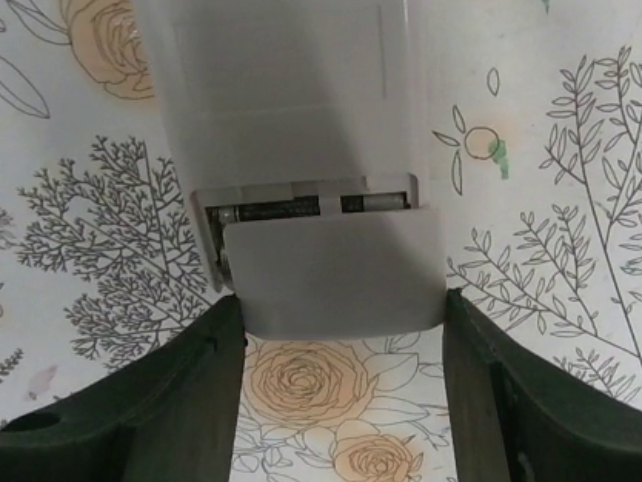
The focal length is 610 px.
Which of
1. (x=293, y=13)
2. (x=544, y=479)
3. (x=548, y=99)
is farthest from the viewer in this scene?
(x=548, y=99)

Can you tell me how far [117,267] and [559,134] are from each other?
116 mm

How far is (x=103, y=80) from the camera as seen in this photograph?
13.6 cm

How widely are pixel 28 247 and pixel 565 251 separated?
0.139 metres

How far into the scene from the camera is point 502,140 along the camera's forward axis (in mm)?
139

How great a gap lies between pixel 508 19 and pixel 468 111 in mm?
21

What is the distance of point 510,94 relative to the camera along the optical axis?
0.436 feet

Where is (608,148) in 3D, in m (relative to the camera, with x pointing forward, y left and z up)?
(0.138, -0.068, 0.022)

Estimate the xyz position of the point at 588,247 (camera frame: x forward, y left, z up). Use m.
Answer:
(0.152, -0.069, -0.002)

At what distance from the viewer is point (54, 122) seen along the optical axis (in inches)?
5.57

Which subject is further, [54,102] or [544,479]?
[54,102]

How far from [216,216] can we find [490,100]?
6.6 centimetres

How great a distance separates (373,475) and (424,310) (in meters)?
0.087

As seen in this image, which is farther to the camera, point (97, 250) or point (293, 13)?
point (97, 250)

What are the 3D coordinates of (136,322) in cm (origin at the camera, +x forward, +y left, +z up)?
(17.2, 5.1, -2.3)

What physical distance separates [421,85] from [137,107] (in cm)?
6.4

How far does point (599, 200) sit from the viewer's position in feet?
0.477

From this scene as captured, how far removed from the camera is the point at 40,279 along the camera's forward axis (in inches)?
6.51

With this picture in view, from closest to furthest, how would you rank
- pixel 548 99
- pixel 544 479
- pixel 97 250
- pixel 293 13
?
pixel 544 479
pixel 293 13
pixel 548 99
pixel 97 250

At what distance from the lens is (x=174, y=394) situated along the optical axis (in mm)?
89

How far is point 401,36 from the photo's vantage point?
0.360 feet

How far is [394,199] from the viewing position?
0.130 meters

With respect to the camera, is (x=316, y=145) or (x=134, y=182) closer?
(x=316, y=145)
